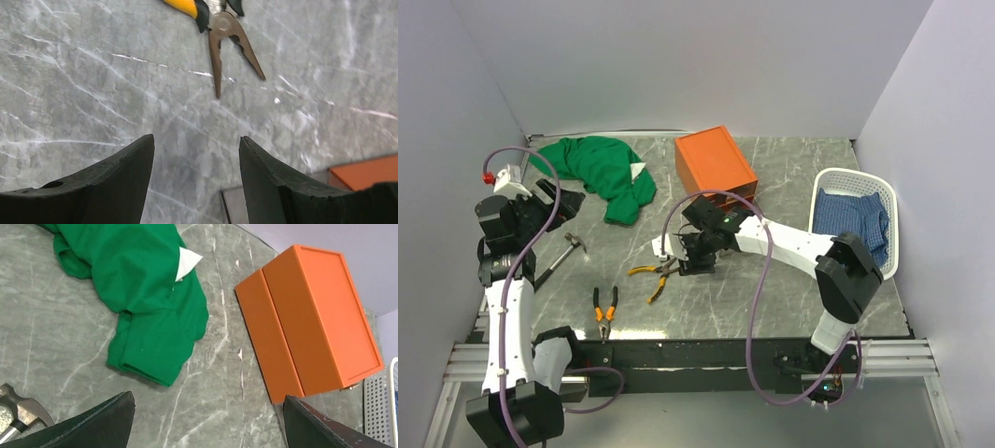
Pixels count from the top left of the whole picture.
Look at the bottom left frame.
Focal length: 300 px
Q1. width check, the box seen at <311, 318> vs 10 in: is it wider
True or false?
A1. False.

